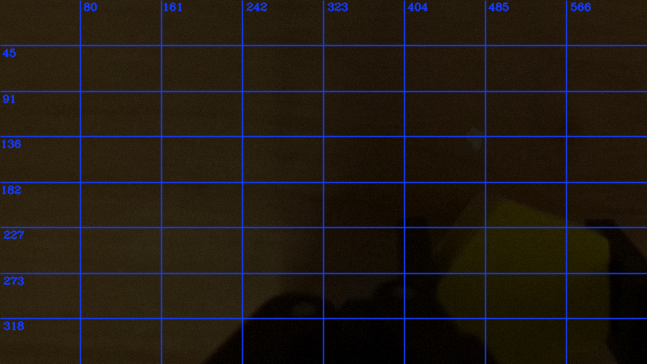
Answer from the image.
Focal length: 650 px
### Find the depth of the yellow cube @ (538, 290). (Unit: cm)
It's 14.1cm away.

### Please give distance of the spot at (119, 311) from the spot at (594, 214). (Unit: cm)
About 14.9cm, straight-line.

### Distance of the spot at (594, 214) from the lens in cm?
It's roughly 18.5cm from the lens.

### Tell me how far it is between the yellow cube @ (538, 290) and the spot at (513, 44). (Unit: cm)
That's roughly 8.0cm.

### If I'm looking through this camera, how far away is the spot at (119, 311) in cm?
That's 21.1cm.

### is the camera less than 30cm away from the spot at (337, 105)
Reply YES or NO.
YES

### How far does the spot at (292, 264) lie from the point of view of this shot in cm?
19.9cm from the camera.

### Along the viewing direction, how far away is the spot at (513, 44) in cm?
Depth: 18.7cm.

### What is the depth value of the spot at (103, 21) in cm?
Depth: 20.3cm.

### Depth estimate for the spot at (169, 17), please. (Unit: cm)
Maybe 19.9cm.

